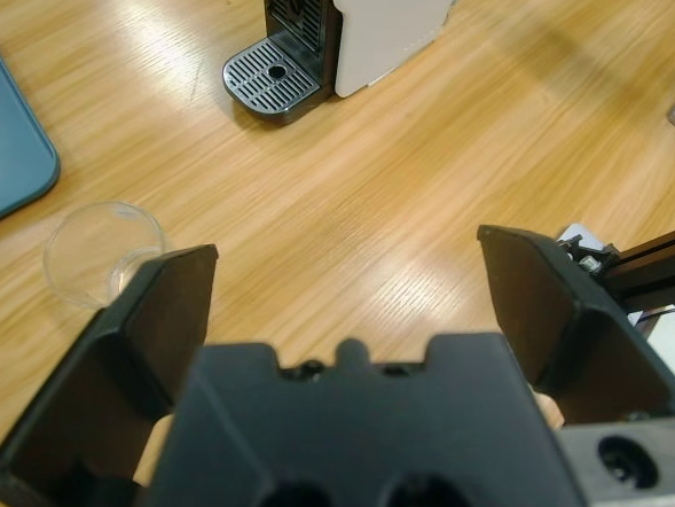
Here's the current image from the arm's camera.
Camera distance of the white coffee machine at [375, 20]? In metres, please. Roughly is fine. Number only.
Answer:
0.32
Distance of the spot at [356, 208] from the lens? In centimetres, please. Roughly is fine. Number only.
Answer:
35
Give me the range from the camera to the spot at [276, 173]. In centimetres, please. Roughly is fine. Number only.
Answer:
35
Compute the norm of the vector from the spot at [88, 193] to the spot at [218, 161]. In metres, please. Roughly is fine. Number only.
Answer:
0.12
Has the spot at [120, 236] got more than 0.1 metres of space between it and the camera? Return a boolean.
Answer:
True
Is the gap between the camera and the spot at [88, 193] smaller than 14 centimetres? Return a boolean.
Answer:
False
